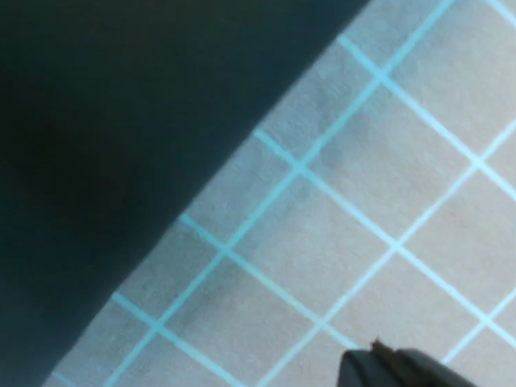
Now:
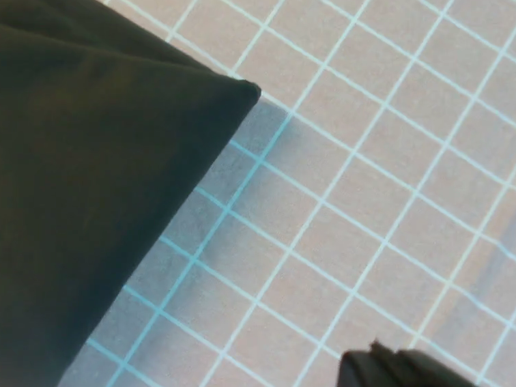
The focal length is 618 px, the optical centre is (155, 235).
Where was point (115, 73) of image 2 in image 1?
out of view
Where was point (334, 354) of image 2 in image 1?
[503, 334]
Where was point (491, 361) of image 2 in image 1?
out of view
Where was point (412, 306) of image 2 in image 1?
out of view
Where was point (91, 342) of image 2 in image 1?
[107, 290]
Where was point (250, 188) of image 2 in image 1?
[433, 36]
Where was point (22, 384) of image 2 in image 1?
out of view
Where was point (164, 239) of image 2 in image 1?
[250, 126]
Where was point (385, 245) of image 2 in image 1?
out of view
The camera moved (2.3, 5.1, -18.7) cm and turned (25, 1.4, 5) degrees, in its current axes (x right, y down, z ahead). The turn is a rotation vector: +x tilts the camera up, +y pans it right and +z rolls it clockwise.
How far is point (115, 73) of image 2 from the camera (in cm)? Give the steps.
In image 1: out of view, so can't triangulate
Depth by eye ≈ 40.9 cm
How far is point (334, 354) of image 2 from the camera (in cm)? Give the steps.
In image 1: (503, 334)
Lens distortion: small
With the camera's turn undone = (503, 334) rotated by (-25, -1.4, -5) degrees = (564, 610)
Disparity in y = 610 - 354 = 256 px
Pixels from centre = 610 - 235 = 375 px
Depth = (focal length · move down - pixels from centre · move ahead) / disparity = (618 · 5.1 - 375 · (-18.7)) / 256 = (3151.8 - (-7012.5)) / 256 = 10164.3 / 256 = 39.7 cm
